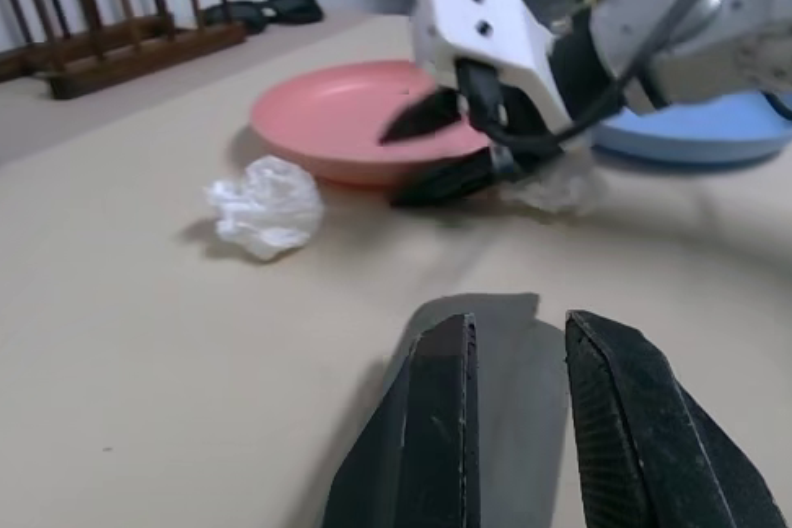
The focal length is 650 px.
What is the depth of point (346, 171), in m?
0.371
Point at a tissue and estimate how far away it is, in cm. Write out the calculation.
Location: (271, 212)
Edges: (217, 229), (316, 187)
Size in pixels = √((316 − 217)² + (229 − 187)²) = 108 px
Real size ≈ 5.4 cm
Distance = focal length × real size / size in pixels = 650 × 5.4 / 108 = 32.5 cm
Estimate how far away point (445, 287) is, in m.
0.303
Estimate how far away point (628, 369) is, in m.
0.076
